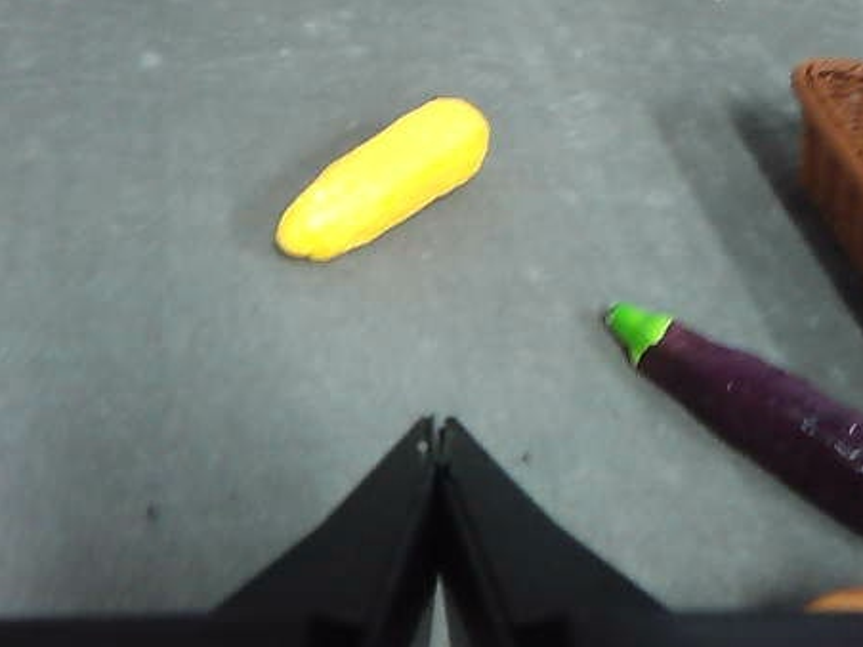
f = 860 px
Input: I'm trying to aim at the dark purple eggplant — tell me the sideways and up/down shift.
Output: 167 millimetres to the right and 124 millimetres down, roughly.
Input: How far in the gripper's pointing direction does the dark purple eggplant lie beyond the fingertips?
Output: Roughly 190 millimetres ahead of the tips.
